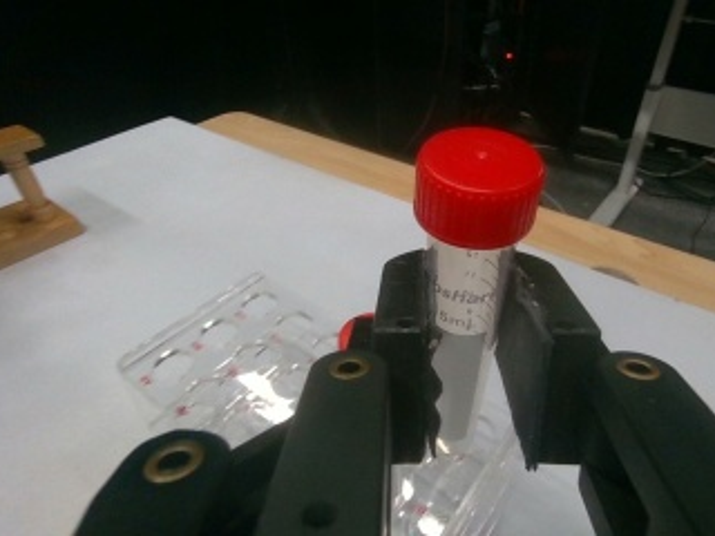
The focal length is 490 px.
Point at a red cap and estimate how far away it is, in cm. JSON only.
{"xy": [479, 188], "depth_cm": 6.1}
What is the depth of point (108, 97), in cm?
111.5
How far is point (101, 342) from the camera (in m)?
0.309
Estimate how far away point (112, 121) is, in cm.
114.1
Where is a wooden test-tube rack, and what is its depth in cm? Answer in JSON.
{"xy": [12, 231], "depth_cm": 38.1}
